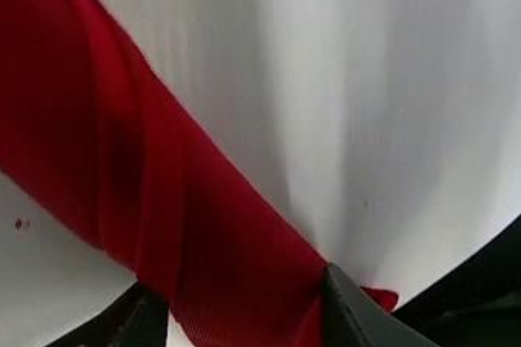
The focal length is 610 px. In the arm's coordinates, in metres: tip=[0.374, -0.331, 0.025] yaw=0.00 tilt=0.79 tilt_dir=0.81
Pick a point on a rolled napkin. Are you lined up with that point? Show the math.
Rolled napkin: at (100, 132)
Spot straight below the gripper: (232, 272)
Gap right in the picture ≈ -0.029 m
Gap up in the picture ≈ 0.039 m
Picture right, in the arm's axes = (cos(yaw), sin(yaw)) = (cos(0.00), sin(0.00)) = (1.000, 0.000)
Picture up, in the arm's axes = (-sin(yaw), cos(yaw)) = (0.000, 1.000)
Move = gap right × picture right + gap up × picture up = -0.029 × (1.000, 0.000) + 0.039 × (0.000, 1.000) = (-0.029, 0.039) m
Target = tip + move = (0.374, -0.331) + (-0.029, 0.039) = (0.345, -0.292) m
Length of the move = √((-0.029)² + 0.039²) = 0.049 m
Lined up (within 0.02 m)? 0.049 ≥ 0.02, so no
